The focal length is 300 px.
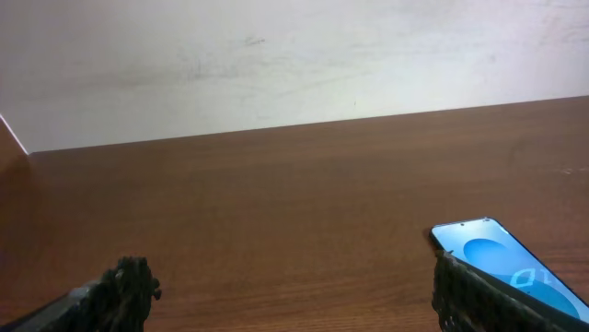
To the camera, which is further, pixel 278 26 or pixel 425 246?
pixel 278 26

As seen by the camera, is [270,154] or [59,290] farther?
[270,154]

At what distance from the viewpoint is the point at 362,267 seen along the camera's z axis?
30.1 centimetres

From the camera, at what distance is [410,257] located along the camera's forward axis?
0.306 metres

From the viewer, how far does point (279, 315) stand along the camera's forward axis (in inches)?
10.41

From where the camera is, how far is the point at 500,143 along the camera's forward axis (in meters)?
0.485

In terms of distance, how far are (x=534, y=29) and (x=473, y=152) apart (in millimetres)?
291

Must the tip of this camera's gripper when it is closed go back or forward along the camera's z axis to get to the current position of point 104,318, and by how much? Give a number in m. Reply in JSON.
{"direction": "back", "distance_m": 0.023}

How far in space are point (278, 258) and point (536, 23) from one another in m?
0.625

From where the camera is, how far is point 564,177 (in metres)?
0.394

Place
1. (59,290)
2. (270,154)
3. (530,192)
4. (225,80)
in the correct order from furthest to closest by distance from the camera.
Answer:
(225,80) → (270,154) → (530,192) → (59,290)

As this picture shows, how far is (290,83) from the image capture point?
0.585 metres

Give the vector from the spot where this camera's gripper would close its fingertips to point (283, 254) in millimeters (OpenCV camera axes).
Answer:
(-11, 63, 231)

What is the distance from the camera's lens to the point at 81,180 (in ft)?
1.689

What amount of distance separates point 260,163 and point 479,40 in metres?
0.468

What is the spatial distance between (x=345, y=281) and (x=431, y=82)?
46.7 centimetres

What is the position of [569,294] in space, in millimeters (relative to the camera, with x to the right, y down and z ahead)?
(224, 105, 242)

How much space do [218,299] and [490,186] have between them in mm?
363

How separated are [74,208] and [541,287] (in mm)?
571

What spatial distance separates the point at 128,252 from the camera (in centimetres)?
35.2

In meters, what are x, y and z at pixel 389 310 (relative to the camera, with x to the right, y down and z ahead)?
(0.082, 0.125, 0.259)

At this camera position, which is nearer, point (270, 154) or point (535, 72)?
point (270, 154)

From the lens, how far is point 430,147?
498 mm

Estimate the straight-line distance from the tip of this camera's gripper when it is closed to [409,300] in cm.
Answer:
21.7

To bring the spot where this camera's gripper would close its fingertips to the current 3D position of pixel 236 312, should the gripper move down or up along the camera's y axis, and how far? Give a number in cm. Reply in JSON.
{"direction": "down", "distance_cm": 9.9}

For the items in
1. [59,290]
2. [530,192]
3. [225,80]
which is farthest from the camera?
[225,80]

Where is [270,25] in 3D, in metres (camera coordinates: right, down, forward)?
(-0.045, -0.252, 0.532)
